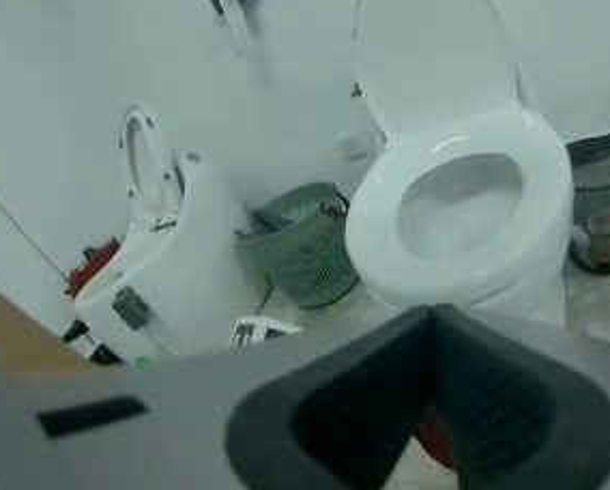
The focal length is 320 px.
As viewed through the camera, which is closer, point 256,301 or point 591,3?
point 591,3

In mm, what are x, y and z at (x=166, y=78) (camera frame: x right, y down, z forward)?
(-646, -665, 1336)

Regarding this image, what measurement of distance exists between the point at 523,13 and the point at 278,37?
85.5 centimetres

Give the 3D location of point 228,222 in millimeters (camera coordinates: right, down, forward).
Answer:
(-257, -70, 1161)

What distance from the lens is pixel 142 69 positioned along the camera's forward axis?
4.482 feet

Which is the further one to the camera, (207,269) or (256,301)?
(256,301)

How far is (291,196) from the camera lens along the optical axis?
1248mm

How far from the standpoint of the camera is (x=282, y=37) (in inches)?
40.39

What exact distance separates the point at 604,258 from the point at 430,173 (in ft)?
1.523

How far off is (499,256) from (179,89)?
4.773 ft

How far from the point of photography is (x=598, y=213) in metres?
0.486

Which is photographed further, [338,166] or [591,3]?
[338,166]

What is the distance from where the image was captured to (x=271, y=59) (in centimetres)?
109.1

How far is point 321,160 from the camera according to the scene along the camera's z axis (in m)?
1.261

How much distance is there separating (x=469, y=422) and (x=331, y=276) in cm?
98.8

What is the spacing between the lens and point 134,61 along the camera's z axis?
1.363 metres

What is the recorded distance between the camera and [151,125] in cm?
106.4
